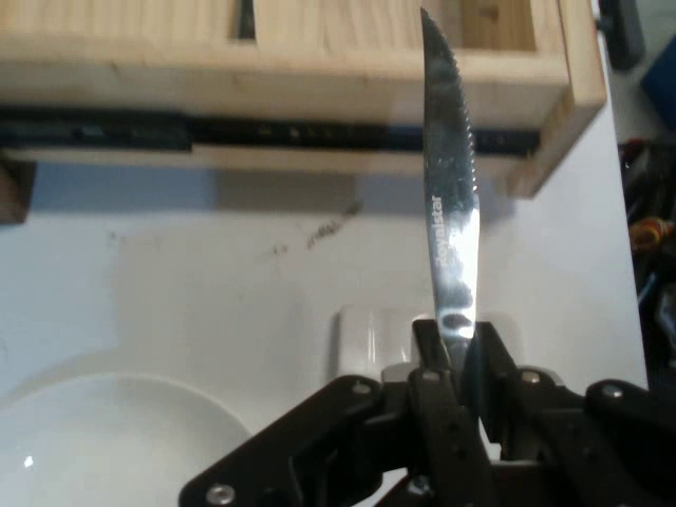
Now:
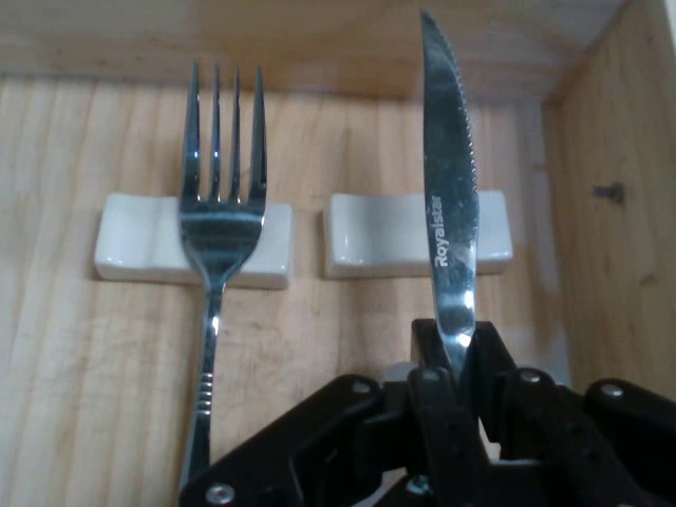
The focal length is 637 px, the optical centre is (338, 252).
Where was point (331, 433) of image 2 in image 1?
on the gripper
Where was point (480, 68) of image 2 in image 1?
out of view
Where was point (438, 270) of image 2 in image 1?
moved
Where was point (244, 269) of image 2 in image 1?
out of view
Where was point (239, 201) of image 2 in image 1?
out of view
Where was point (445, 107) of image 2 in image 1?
moved
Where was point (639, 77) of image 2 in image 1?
out of view
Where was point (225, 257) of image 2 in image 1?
out of view
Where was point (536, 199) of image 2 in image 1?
out of view
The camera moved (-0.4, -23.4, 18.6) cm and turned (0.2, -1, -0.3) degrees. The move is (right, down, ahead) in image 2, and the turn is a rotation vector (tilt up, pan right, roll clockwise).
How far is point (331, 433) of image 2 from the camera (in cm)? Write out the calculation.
Same point in image 1: it moves with the camera, so can't triangulate
Estimated depth ~ 12.3 cm
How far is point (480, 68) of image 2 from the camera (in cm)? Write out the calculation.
Same point in image 1: out of view, so can't triangulate
Estimated depth ~ 26.8 cm
